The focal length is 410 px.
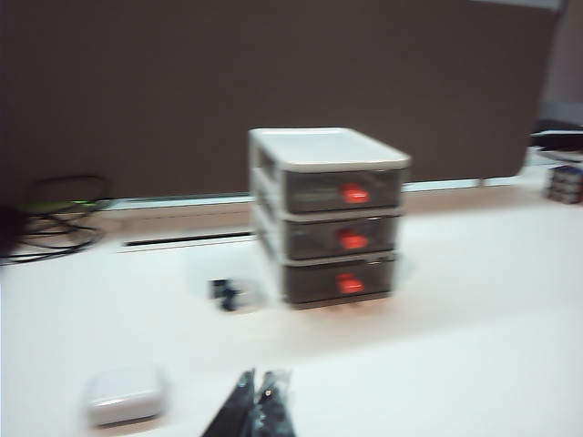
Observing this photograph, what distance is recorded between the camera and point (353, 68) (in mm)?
660

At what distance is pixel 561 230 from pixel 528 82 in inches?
11.38

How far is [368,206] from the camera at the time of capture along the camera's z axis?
413mm

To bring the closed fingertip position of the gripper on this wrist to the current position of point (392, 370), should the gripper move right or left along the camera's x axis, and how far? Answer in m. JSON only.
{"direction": "right", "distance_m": 0.089}

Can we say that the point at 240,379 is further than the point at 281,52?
No

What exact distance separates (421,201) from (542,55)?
1.118 ft

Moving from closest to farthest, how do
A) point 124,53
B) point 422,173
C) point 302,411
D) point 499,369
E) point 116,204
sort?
point 302,411 < point 499,369 < point 124,53 < point 116,204 < point 422,173

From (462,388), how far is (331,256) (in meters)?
0.16

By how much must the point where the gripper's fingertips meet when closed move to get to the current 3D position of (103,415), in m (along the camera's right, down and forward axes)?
(-0.125, 0.097, 0.191)

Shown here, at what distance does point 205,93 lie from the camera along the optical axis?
0.61 m

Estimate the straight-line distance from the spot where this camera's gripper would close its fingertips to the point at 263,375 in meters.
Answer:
0.27

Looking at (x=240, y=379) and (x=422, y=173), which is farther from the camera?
(x=422, y=173)

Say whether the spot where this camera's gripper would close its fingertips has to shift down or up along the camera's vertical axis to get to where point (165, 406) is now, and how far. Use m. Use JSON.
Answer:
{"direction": "down", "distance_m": 0.102}

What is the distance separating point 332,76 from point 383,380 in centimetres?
47.6

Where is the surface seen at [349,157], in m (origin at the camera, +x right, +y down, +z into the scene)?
(0.049, -0.060, 0.404)

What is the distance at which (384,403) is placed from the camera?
12.69 inches

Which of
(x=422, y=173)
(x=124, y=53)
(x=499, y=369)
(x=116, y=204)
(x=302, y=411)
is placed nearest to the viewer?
(x=302, y=411)

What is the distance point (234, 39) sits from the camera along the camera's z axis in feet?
1.94

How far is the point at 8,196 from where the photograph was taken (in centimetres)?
59.6

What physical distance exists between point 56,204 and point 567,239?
2.540 feet

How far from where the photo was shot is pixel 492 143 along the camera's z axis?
80.1 cm

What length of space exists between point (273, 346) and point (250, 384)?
5.1 cm

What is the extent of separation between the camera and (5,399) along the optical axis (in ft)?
1.01

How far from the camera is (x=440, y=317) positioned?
432 mm

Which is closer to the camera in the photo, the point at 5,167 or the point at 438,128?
the point at 5,167

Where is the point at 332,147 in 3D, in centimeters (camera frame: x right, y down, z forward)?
(3.6, -7.8, 44.5)

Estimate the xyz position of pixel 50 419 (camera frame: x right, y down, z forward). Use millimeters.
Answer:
(-177, 142, 295)
